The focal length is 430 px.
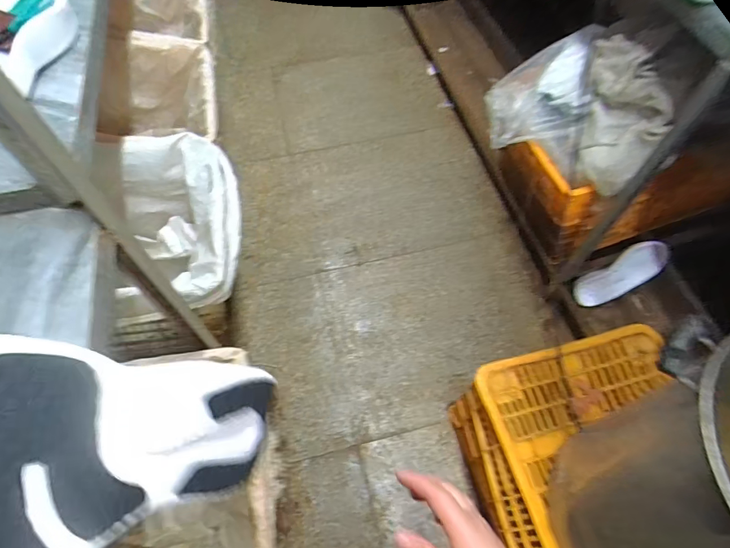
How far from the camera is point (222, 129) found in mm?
2080

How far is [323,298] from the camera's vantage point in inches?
61.42

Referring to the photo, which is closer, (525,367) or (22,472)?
(22,472)

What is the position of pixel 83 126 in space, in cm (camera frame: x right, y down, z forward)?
(-41.5, -21.8, 64.1)

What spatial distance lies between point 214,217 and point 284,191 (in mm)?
789

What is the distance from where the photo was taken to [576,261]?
4.776 feet

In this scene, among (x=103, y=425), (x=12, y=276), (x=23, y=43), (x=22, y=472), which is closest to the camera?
(x=22, y=472)

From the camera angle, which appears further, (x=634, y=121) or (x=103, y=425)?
(x=634, y=121)

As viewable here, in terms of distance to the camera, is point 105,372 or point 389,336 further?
point 389,336

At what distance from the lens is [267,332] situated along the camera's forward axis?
59.13 inches

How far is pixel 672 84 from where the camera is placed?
0.99m

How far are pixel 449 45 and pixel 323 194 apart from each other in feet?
4.26

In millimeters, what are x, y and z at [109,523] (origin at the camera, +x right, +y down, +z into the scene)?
(-138, 135, 235)

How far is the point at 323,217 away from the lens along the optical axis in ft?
5.57

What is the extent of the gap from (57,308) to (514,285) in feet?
4.53

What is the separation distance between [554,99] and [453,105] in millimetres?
957

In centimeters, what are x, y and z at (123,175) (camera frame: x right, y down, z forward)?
(-67.1, -27.4, 120.8)

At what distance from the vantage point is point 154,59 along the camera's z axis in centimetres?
147.0

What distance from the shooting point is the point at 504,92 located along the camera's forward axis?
1344mm

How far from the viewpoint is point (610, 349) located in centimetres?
105.6

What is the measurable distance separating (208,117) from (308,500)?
45.04 inches

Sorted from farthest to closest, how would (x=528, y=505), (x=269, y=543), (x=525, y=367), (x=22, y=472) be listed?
(x=525, y=367) > (x=528, y=505) > (x=269, y=543) > (x=22, y=472)

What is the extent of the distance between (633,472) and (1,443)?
27.93 inches
